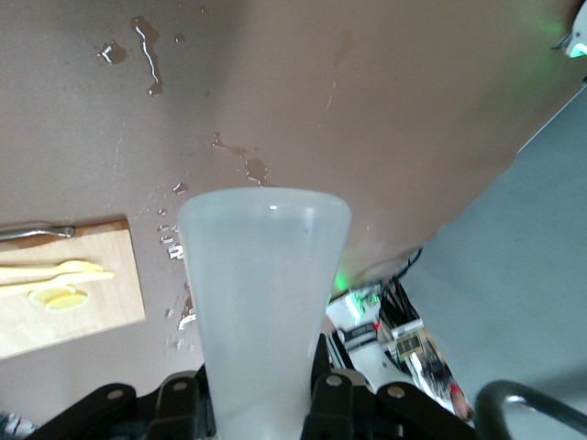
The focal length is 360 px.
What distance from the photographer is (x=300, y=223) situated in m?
0.119

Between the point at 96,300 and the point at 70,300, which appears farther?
the point at 96,300

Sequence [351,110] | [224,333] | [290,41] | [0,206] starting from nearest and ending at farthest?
[224,333], [290,41], [0,206], [351,110]

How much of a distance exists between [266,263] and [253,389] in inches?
1.60

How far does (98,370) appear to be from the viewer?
3.050 feet

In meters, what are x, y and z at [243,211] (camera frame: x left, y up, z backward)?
(0.016, 0.003, -0.112)

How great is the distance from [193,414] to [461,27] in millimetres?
480

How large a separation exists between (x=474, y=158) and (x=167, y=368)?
3.609 feet

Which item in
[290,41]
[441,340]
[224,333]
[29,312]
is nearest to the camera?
[224,333]

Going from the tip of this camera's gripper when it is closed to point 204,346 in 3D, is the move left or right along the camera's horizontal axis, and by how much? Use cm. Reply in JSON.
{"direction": "left", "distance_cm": 2.1}

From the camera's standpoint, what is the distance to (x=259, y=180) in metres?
0.510

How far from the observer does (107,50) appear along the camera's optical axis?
11.25 inches

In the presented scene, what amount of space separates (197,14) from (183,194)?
23.7 centimetres

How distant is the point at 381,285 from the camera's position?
4.237 ft

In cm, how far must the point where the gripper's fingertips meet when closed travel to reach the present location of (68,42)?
27.8

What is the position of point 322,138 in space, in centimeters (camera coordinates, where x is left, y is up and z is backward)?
(-3.7, 11.3, -48.7)

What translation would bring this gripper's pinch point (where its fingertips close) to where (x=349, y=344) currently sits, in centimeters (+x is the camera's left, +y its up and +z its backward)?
(-19.1, -34.8, -101.1)

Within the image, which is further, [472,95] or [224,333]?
[472,95]

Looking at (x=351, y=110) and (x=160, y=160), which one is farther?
(x=351, y=110)

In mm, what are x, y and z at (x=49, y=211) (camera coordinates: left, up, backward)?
(283, 12, -404)

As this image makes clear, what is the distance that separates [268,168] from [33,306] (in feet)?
1.318

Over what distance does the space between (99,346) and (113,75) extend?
27.79 inches

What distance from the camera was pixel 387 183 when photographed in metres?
0.674

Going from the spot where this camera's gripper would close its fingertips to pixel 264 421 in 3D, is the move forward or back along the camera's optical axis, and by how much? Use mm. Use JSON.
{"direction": "back", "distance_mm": 50}

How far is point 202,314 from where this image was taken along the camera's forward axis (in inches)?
4.72

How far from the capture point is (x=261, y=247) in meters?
0.113

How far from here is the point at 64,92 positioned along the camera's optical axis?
0.983 feet
